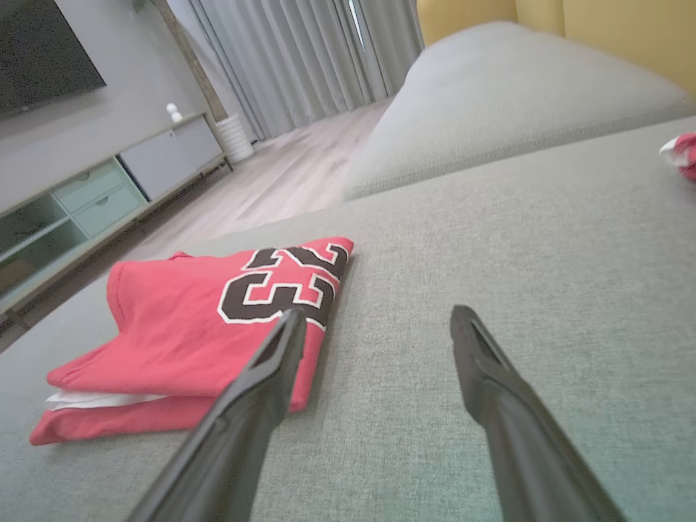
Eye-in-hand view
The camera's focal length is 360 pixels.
What depth does the camera see pixel (195, 53) at? No need to be exact. Estimated at 320 centimetres.
what is distance of pixel (341, 19) to the camera
No need to be exact. The depth is 330 centimetres.
Pixel (104, 118) — depth? No need to be exact. Approximately 254 centimetres.
Depth reading at pixel (629, 209)? No need to be exact. Looks like 22 centimetres.
How far would I have to move to get from pixel (195, 53) to pixel (104, 118) in a straight line? No need to be exact. Looks like 109 centimetres.
